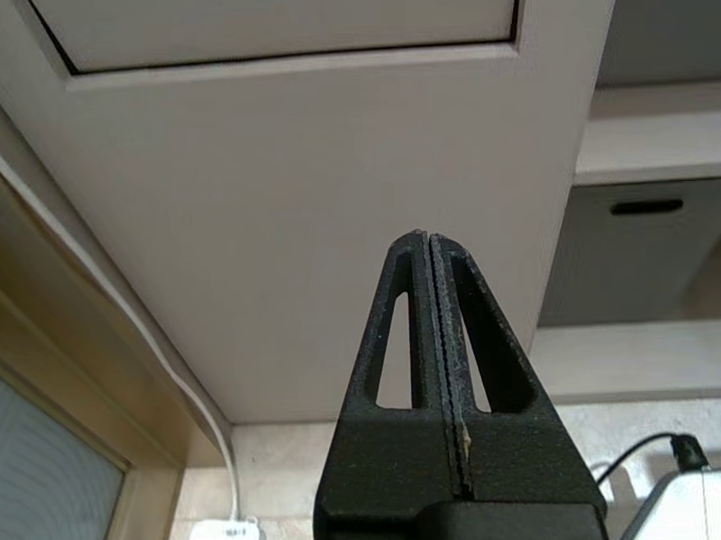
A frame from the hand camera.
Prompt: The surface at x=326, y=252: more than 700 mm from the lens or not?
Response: No

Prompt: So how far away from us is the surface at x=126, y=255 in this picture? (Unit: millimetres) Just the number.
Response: 482

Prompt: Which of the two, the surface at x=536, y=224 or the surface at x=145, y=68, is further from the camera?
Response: surface at x=536, y=224

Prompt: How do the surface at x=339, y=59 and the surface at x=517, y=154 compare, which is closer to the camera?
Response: surface at x=339, y=59

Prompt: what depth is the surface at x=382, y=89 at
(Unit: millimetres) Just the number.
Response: 355

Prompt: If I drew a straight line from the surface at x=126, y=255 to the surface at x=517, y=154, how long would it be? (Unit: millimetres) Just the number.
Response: 346

